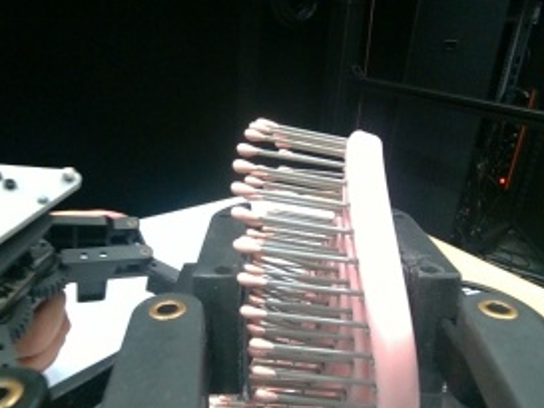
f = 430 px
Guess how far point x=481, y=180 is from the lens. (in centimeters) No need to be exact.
178 centimeters
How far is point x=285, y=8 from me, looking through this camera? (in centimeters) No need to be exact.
134 centimeters
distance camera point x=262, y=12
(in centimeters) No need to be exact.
131 centimeters
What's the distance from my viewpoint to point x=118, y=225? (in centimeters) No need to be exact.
25 centimeters
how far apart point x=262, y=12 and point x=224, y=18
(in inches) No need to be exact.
5 inches
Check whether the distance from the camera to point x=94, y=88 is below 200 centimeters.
yes
